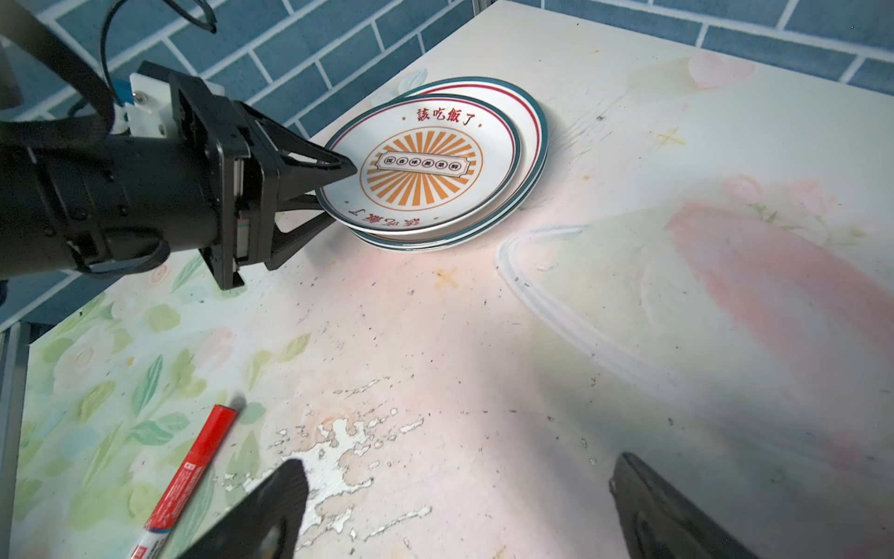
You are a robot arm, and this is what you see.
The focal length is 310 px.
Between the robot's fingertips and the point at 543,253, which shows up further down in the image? the robot's fingertips
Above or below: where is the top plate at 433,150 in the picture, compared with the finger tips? above
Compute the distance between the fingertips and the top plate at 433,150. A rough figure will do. 28 centimeters
